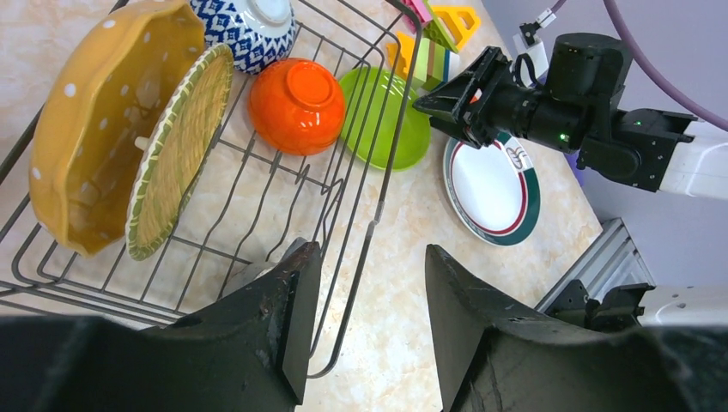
Operator: Which way does the rack seen at 57,282 travel if it's shoved outward, away from the photo's middle, left or right?
A) right
B) left
Robot: B)
Operator: If the dotted yellow scalloped plate seen at 137,51 were pushed sideways toward the image's middle, would it go right or left?
A) left
B) right
Robot: B)
